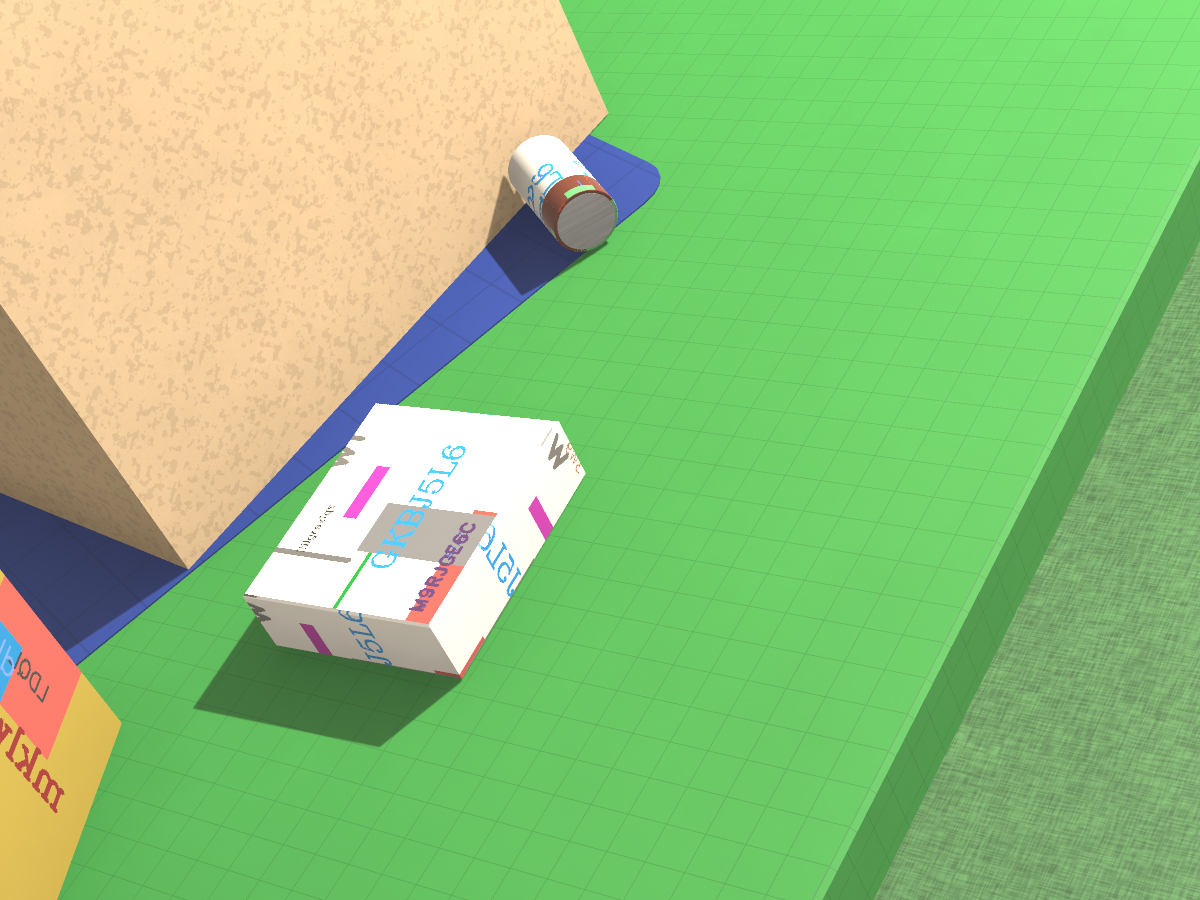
Q1. Which would the camera see as farther away: the box at column 417, row 538 or point column 532, row 127?
A1. Point column 532, row 127

Q2. Need depth of point column 67, row 721 from the camera.
A2. 72.6 cm

Q3. Please compare the battery at column 562, row 193 and point column 1056, row 519 and say which is nearer to the camera.
A3. Point column 1056, row 519

Q4. Distance of point column 1154, row 691 from camera < 86 cm? Return a boolean.
A4. False

Q5. Estimate, in the real 3D scene, the distance from the battery at column 562, row 193 to point column 562, row 502.
A5. 14.3 cm

